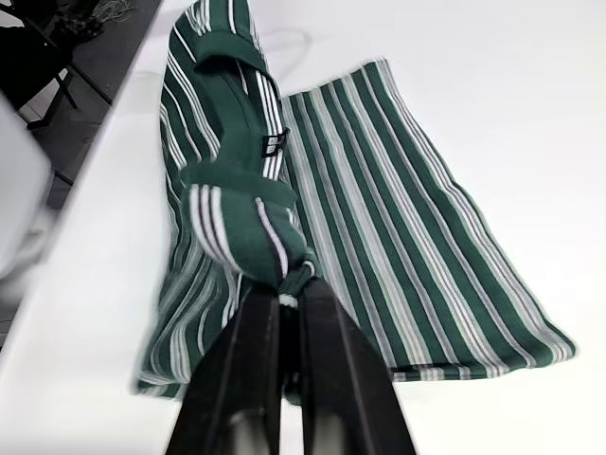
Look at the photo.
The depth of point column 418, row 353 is 0.175m.
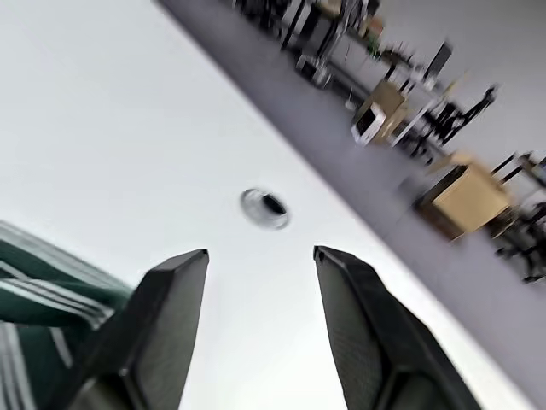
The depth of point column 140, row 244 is 0.202m.
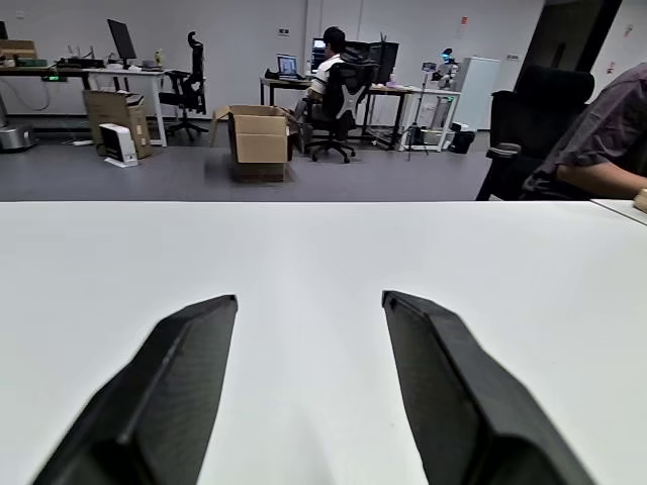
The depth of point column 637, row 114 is 0.806m.
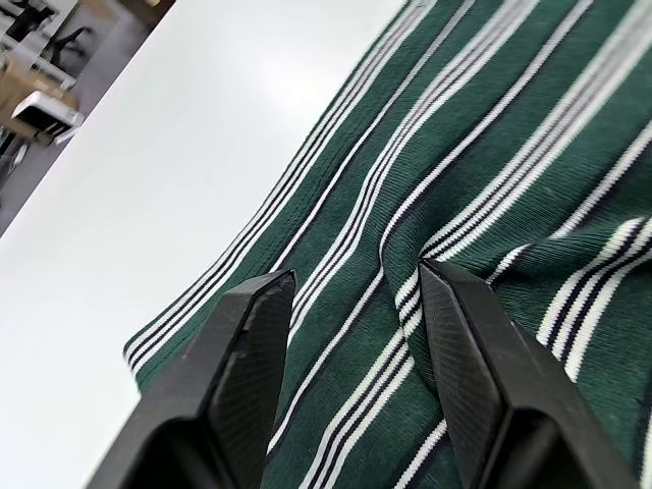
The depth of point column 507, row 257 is 0.083m.
